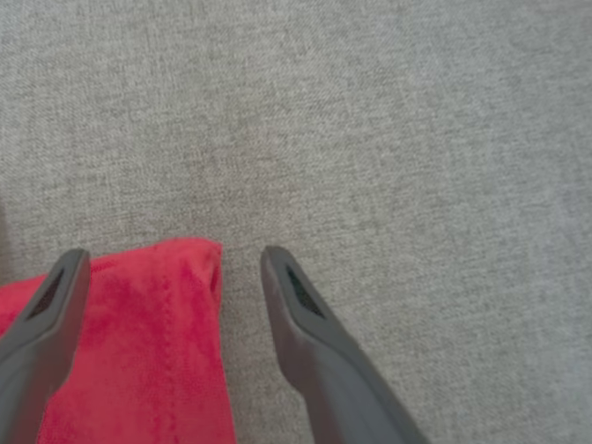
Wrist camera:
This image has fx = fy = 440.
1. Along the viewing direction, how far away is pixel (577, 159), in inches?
About 5.3 in.
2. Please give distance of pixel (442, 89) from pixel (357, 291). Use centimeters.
About 6.2 cm.
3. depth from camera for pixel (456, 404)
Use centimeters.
About 11.4 cm.
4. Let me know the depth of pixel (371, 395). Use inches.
About 2.8 in.
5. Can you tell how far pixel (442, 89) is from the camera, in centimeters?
About 13.3 cm.
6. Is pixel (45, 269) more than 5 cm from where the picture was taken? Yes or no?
Yes.
